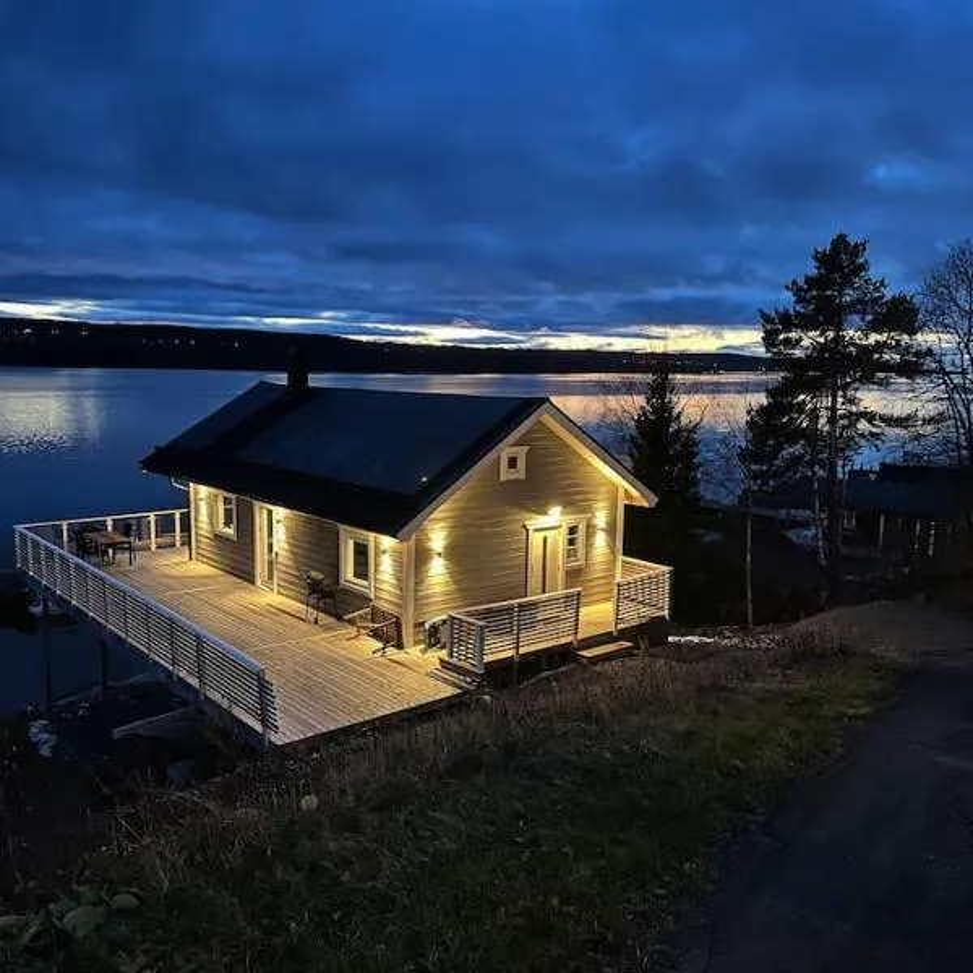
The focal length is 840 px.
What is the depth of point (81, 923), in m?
4.50
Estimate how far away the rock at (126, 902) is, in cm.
491.4
